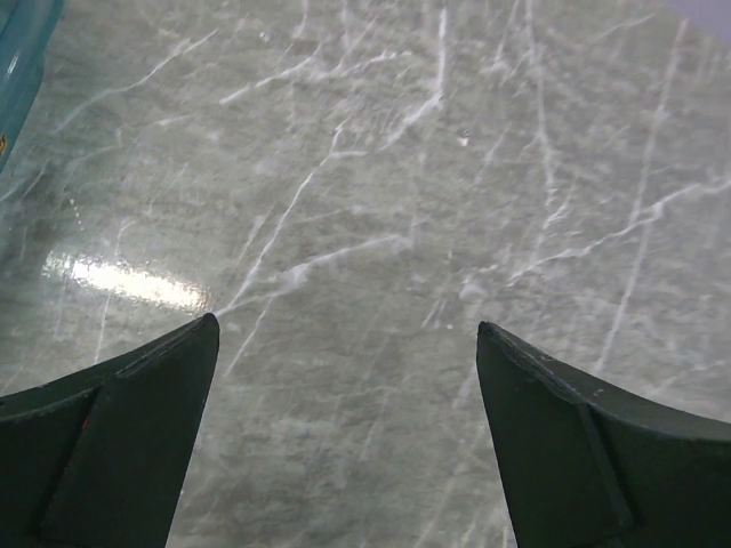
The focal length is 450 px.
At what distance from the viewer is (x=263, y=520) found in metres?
0.268

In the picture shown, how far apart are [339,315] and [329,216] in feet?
0.235

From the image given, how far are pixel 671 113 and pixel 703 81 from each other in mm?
87

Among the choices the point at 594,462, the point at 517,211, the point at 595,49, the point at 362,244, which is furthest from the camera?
the point at 595,49

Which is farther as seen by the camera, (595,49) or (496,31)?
(595,49)

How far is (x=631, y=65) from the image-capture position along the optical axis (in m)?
0.482

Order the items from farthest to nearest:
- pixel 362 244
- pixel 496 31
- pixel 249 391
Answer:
pixel 496 31
pixel 362 244
pixel 249 391

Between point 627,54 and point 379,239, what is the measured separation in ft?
1.254

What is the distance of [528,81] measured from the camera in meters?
0.420

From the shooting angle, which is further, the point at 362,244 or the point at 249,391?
the point at 362,244

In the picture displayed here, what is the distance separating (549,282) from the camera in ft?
1.253

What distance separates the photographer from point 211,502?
0.260 meters

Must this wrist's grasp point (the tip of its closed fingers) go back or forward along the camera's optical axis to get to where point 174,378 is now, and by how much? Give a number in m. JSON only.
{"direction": "back", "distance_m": 0.033}

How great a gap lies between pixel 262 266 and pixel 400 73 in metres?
0.201

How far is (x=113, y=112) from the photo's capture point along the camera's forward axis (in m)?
0.281

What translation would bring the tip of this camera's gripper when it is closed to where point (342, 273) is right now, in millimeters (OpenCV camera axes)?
(-9, -20, 167)

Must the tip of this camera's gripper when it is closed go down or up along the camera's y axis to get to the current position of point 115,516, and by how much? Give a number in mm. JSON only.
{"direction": "down", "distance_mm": 31}

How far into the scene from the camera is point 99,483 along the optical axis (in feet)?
0.277

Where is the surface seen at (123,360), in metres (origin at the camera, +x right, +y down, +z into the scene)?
(-0.057, 0.020, 0.105)

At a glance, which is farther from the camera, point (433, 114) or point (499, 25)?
point (499, 25)

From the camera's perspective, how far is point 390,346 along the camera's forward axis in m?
0.319

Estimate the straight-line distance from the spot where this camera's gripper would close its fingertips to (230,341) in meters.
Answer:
0.155

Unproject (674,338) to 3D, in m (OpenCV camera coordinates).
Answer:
(0.299, 0.059, 0.425)

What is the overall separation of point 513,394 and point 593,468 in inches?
1.54

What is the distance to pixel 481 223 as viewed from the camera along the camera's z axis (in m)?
0.368

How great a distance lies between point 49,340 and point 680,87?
0.649m

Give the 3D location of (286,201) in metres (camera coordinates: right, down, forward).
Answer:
(-0.054, -0.053, 0.311)
